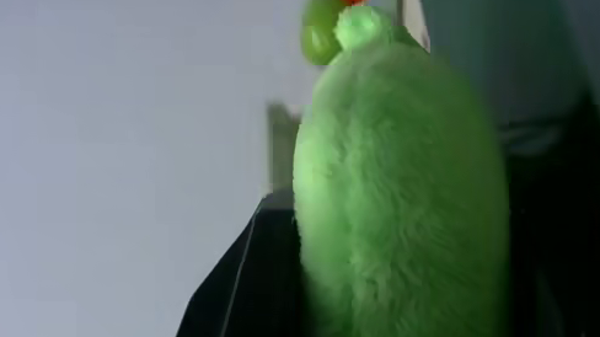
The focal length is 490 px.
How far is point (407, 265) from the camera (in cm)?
6.3
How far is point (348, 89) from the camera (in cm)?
6.7
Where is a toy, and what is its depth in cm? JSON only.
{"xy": [402, 187], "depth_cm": 6.2}
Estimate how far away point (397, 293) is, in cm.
6.3
